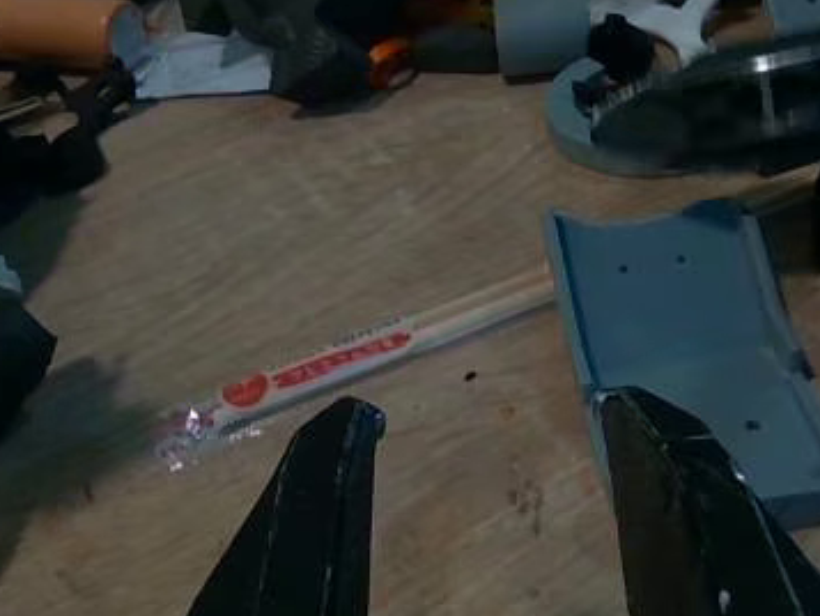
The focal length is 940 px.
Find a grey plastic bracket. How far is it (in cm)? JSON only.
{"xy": [671, 297], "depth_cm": 22.2}
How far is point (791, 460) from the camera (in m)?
0.187
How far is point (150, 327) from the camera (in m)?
0.259
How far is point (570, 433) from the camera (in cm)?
20.6
